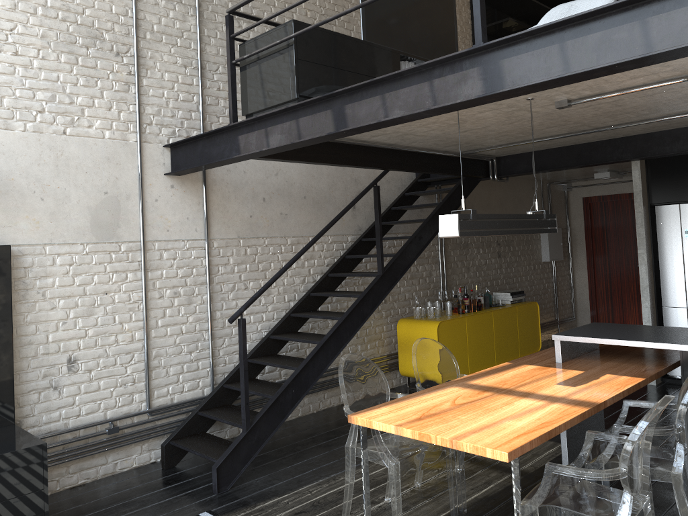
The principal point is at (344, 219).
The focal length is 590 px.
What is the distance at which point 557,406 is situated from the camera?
3.05 meters

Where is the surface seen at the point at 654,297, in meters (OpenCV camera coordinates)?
(3.29, 0.83, 6.31)

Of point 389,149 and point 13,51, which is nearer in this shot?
point 13,51

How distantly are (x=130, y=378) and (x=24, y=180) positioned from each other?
5.40 feet

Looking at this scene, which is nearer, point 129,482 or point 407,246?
point 129,482

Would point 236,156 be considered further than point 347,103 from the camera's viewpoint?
Yes

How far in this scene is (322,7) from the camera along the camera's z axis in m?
6.24

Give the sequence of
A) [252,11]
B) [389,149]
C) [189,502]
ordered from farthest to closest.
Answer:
[252,11] → [389,149] → [189,502]

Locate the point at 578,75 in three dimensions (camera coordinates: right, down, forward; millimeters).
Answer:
(956, -587, 2427)

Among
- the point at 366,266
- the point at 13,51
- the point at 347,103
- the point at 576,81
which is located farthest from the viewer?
the point at 366,266

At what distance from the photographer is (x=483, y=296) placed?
7.04 m

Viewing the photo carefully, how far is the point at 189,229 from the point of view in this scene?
497 centimetres

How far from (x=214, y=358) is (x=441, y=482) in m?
2.14

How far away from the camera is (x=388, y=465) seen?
3.10 metres

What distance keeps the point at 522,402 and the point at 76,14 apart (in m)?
4.07

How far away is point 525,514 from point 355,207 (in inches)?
164

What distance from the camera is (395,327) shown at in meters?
6.71

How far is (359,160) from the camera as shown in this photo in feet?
16.3

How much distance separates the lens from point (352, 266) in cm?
598

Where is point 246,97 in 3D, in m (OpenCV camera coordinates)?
(-0.69, -0.85, 4.17)

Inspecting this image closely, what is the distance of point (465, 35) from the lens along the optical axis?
26.6 feet

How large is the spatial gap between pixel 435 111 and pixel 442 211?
3063 mm

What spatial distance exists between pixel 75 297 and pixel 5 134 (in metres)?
1.22
